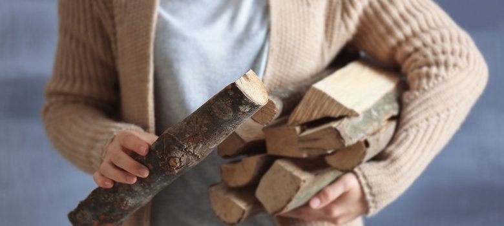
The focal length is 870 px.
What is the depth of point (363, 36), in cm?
141.9
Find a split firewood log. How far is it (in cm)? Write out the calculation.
Location: (344, 92)
Edges: (289, 118), (397, 73)
Size in the image = √((397 - 289)² + (118 - 73)²) = 117 px
Real size ≈ 17.0 cm
Depth = focal length · real size / size in the image = 870 · 17.0 / 117 = 126.4 cm
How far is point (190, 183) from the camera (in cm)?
135.7
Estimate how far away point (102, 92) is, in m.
1.471
